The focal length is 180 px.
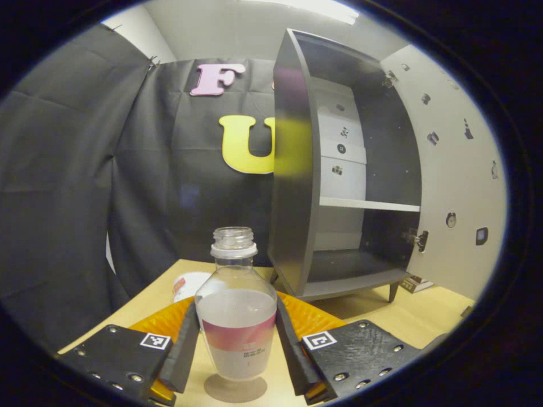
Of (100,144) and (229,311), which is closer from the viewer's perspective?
(229,311)

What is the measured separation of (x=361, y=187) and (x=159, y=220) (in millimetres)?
859

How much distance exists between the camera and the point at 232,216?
0.732 metres

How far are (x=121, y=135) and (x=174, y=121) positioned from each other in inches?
11.55

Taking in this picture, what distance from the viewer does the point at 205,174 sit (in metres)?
0.705

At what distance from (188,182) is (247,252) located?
67.6 cm

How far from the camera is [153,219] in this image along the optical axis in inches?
26.23

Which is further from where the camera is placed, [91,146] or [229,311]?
[91,146]

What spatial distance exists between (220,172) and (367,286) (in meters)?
0.682

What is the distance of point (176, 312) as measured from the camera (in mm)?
94

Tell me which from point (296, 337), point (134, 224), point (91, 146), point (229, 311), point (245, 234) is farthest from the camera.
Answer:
point (134, 224)

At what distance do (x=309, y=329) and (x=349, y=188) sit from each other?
0.645 metres

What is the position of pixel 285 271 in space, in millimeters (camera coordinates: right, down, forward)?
(38, 179, 399)

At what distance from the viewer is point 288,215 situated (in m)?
0.437

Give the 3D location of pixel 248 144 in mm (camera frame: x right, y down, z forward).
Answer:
(-93, -289, 735)

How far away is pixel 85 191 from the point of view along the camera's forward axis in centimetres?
41.1

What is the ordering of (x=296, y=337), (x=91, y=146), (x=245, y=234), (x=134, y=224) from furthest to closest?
(x=134, y=224)
(x=91, y=146)
(x=245, y=234)
(x=296, y=337)

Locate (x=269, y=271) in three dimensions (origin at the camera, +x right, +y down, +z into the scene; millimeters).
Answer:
(0, 324, 720)

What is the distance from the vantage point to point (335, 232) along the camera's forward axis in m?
0.635

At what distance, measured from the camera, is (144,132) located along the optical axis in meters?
0.630

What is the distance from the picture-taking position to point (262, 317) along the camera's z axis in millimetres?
98

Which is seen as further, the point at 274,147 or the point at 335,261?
the point at 274,147

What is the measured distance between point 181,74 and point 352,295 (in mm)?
1405
